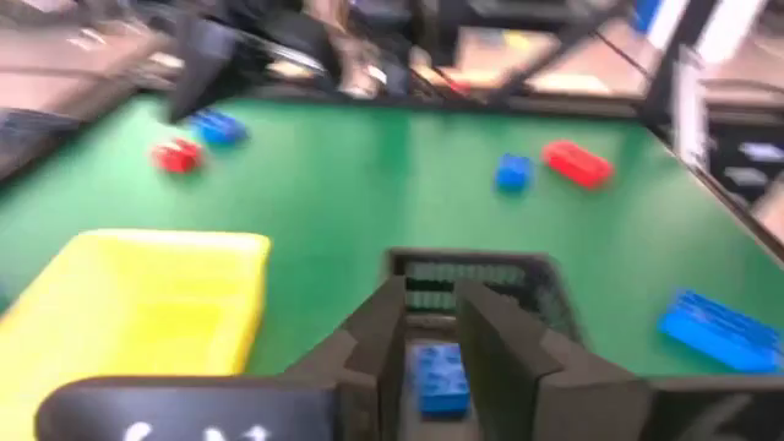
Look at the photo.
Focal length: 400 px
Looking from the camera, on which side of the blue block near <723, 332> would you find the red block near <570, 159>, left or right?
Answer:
left
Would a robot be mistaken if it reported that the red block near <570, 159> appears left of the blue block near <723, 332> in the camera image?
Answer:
no
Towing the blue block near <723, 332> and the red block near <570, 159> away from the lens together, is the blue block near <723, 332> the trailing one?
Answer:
yes
